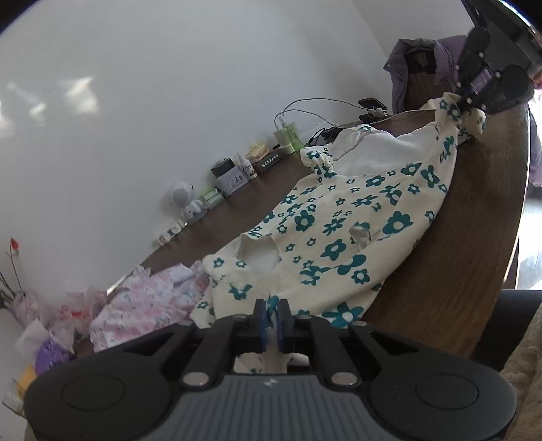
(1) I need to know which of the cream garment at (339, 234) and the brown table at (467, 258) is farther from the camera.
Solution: cream garment
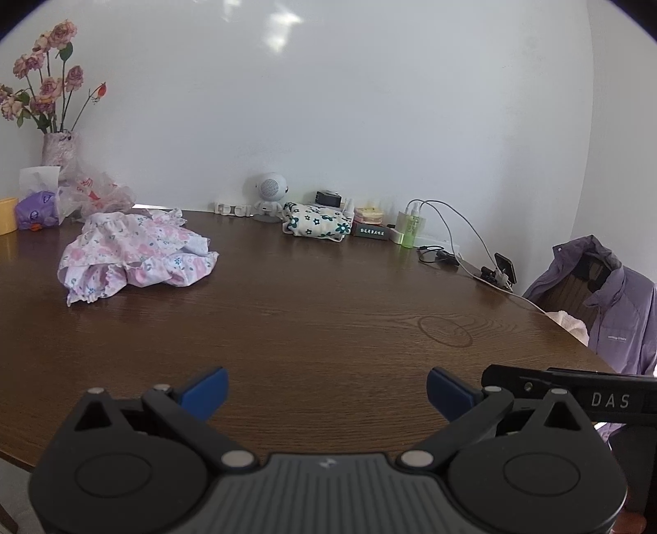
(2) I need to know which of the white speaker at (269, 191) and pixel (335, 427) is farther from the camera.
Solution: white speaker at (269, 191)
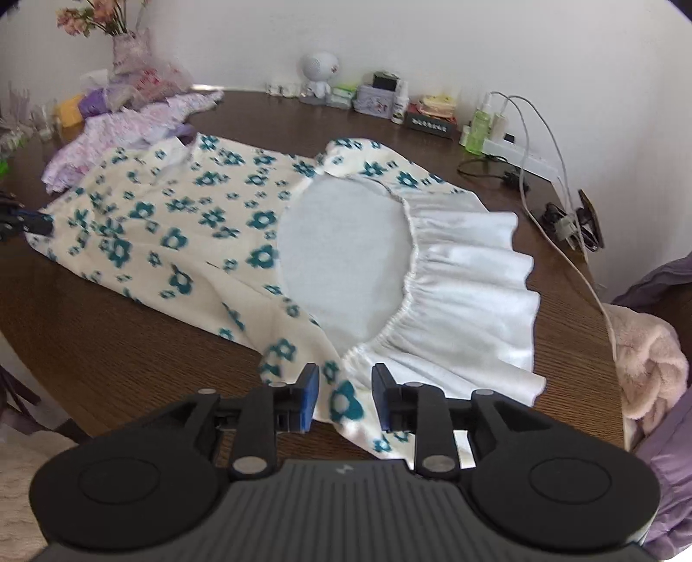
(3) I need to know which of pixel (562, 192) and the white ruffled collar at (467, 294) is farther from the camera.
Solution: pixel (562, 192)
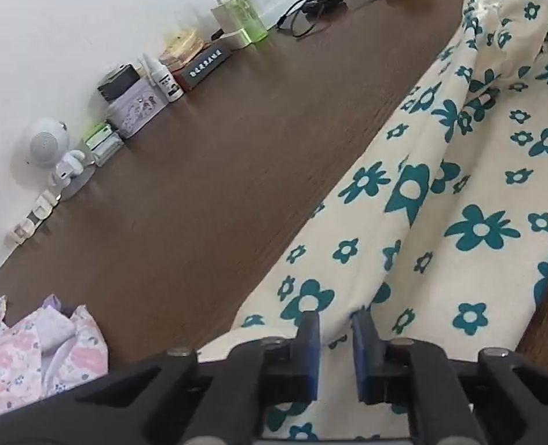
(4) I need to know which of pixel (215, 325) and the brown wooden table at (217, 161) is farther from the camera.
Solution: brown wooden table at (217, 161)
